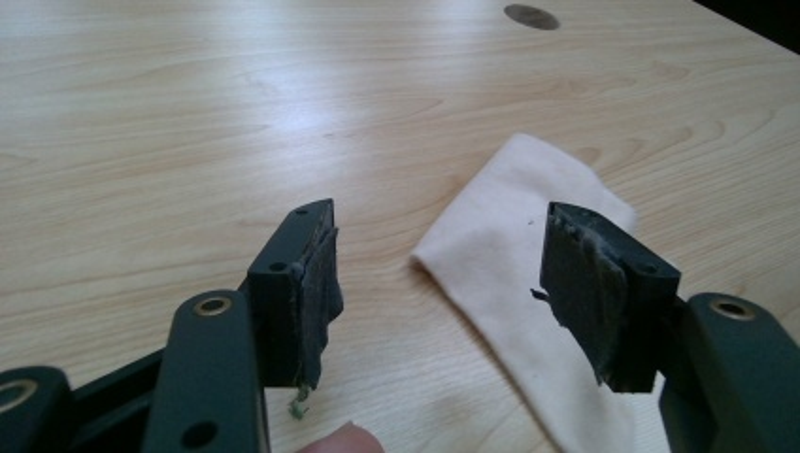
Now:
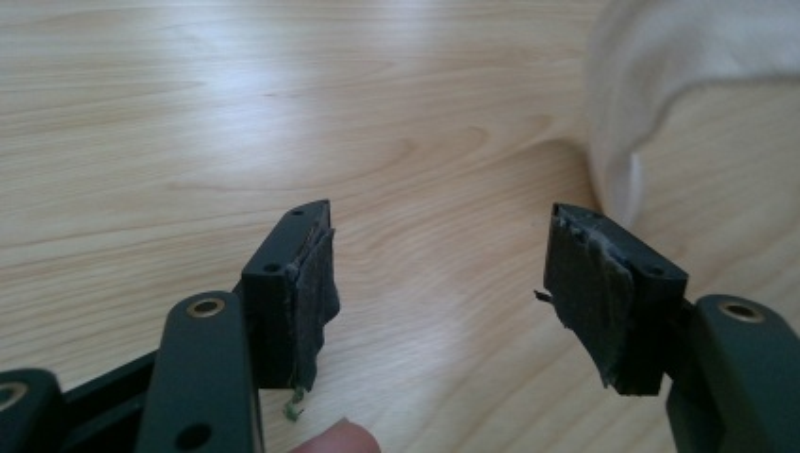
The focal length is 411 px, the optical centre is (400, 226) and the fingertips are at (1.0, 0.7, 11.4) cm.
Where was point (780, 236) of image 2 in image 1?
out of view
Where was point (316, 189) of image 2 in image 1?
[367, 226]
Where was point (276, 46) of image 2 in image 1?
[335, 88]
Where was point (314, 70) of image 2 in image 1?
[369, 110]
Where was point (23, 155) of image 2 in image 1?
[123, 196]
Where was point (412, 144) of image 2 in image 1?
[459, 180]
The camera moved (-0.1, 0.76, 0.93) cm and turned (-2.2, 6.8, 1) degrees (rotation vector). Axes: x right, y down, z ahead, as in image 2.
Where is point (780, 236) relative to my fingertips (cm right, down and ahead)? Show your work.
In image 1: out of view, so can't triangulate
Estimated depth ~ 20.6 cm
Right of the camera ~ 19.3 cm
Down from the camera ~ 0.5 cm
Offset = (right, down, depth) - fingertips = (19.3, 0.5, 20.6) - (1.0, 0.7, 11.4) = (18.3, -0.2, 9.2) cm
Is that point where the fingertips would close? no
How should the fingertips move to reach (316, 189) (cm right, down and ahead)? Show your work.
In image 1: (367, 226)
Lens distortion: small
Corrected for the turn = (367, 226) rotated by (2.2, -6.8, -1) degrees = (317, 211)
Parallax in y = 211 - 189 = 22 px
Pixels from centre = 211 - 226 = -15 px
Depth = (focal length * move down - pixels from centre * move ahead) / parallax = (411 * 0.76 - (-15) * 0.93) / 22 = (312.36 - (-13.95)) / 22 = 326.31 / 22 = 14.8 cm
Right of the camera = (x - centre x) * depth / focal length = (316 - 400) * 14.8 / 411 = -3.0 cm
Down from the camera = (y - centre y) * depth / focal length = (189 - 226) * 14.8 / 411 = -1.3 cm
Offset = (right, down, depth) - fingertips = (-3.0, -1.3, 14.8) - (1.0, 0.7, 11.4) = (-4.0, -2.0, 3.4) cm
Is that point where the fingertips would close? no
